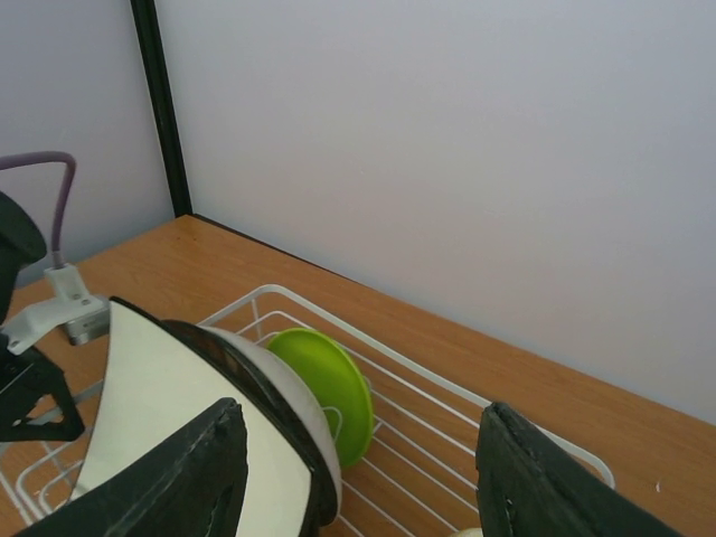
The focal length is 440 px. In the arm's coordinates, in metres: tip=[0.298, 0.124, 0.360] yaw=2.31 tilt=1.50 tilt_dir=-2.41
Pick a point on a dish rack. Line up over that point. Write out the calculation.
Dish rack: pixel (411, 487)
Going straight down, the gripper lands: below the image
Gap right in the image ≈ 0.077 m
Gap up in the image ≈ 0.198 m
Image right, in the arm's axes = (cos(yaw), sin(yaw)) = (cos(2.31), sin(2.31)) = (-0.674, 0.739)
Image up, in the arm's axes = (-sin(yaw), cos(yaw)) = (-0.739, -0.674)
Move = gap right × image right + gap up × image up = 0.077 × (-0.674, 0.739) + 0.198 × (-0.739, -0.674) = (-0.198, -0.077) m
New position = tip + move = (0.298, 0.124) + (-0.198, -0.077) = (0.100, 0.047) m
Distance to move = √((-0.198)² + (-0.077)²) = 0.212 m
Lined up to begin with (within 0.02 m)? 0.212 ≥ 0.02, so no
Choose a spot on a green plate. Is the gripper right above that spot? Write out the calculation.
Green plate: pixel (319, 360)
Going straight down, the gripper lands: below the image
Gap right in the image ≈ -0.024 m
Gap up in the image ≈ 0.252 m
Image right, in the arm's axes = (cos(yaw), sin(yaw)) = (cos(2.31), sin(2.31)) = (-0.674, 0.739)
Image up, in the arm's axes = (-sin(yaw), cos(yaw)) = (-0.739, -0.674)
Move = gap right × image right + gap up × image up = -0.024 × (-0.674, 0.739) + 0.252 × (-0.739, -0.674) = (-0.170, -0.188) m
New position = tip + move = (0.298, 0.124) + (-0.170, -0.188) = (0.128, -0.064) m
Distance to move = √((-0.170)² + (-0.188)²) = 0.253 m
Lined up (within 0.02 m)? 0.253 ≥ 0.02, so no
